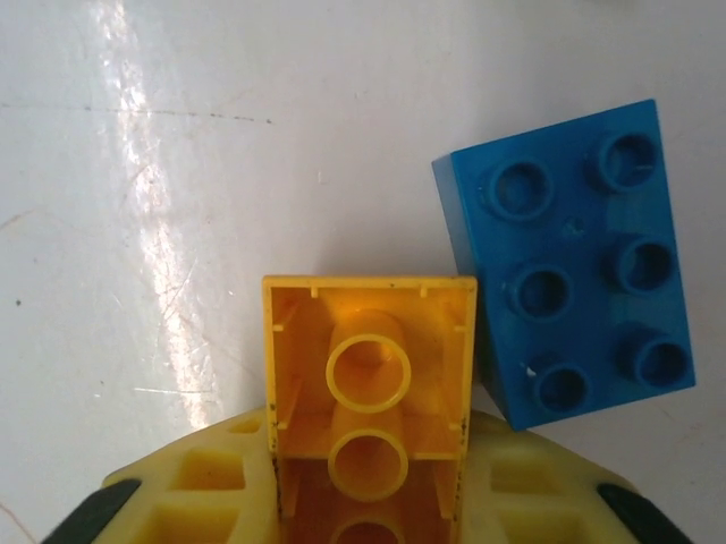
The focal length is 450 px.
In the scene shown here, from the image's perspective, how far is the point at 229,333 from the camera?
3.57 inches

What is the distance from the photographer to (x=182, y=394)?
9.3 cm

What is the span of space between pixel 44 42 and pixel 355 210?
0.065 m

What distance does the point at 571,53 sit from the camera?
0.267 feet

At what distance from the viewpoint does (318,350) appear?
7.4 cm

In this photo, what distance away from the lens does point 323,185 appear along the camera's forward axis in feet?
0.280

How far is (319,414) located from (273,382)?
0.013 m

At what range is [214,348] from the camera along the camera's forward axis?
0.299ft

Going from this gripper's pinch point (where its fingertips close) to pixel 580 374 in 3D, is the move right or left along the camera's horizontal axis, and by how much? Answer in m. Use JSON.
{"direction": "right", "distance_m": 0.032}

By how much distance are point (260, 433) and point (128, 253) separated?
44mm

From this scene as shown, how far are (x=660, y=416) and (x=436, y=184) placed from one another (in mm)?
69

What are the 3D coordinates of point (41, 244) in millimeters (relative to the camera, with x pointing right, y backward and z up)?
(-63, -87, 6)

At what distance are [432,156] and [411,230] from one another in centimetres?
1.5

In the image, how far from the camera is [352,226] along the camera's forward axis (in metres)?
0.087

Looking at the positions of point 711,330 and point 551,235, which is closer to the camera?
point 551,235

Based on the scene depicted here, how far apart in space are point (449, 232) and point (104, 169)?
0.220 feet

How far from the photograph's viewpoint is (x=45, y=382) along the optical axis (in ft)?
0.303

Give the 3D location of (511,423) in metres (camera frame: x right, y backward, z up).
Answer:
(0.025, -0.074, -0.025)

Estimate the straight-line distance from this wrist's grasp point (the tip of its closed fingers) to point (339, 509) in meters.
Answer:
0.025

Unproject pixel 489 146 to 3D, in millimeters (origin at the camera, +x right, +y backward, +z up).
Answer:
(19, -67, 19)

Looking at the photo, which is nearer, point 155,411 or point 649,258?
point 649,258

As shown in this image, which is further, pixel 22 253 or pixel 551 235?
pixel 22 253

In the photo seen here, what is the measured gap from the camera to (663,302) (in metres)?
0.069

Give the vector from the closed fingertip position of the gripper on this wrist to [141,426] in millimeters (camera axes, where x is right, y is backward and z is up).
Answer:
(-48, 0, 1)
